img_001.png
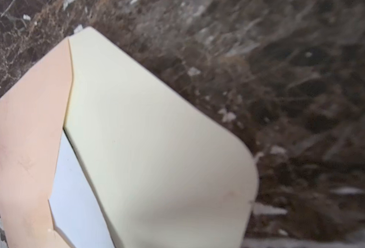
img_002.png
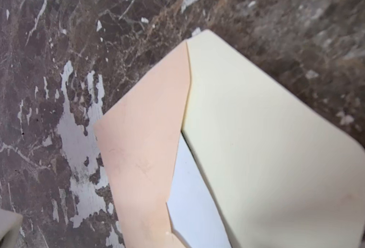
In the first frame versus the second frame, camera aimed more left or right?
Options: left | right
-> right
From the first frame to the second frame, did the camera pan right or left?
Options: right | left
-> left
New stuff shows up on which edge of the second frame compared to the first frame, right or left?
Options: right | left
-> left
